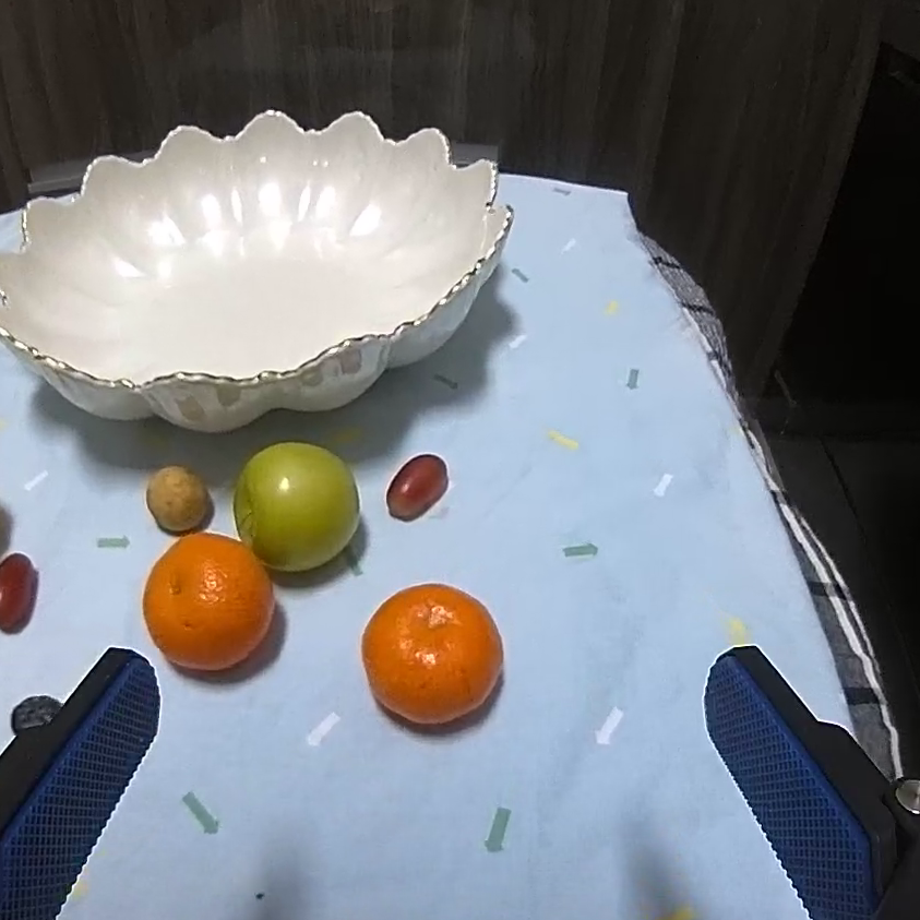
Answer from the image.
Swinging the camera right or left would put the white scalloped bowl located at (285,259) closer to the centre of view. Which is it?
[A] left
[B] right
A
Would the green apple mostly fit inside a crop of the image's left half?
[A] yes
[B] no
A
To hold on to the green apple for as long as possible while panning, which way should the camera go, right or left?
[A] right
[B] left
B
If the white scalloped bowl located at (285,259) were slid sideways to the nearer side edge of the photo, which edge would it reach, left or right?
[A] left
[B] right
A
